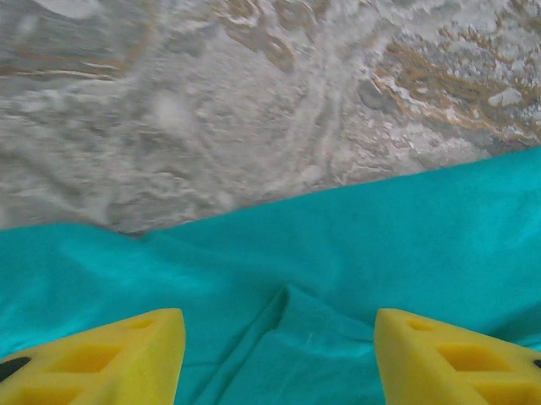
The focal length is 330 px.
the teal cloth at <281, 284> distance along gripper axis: 3.8 centimetres
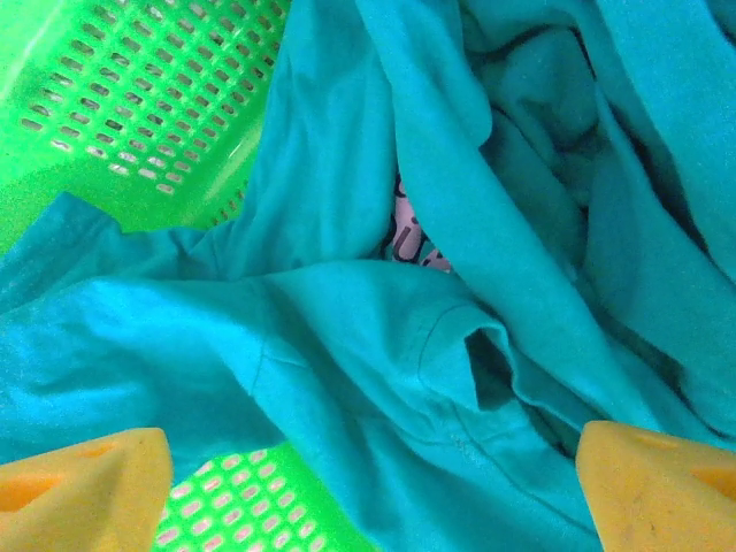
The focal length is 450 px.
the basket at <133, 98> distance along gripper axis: 12.4 centimetres
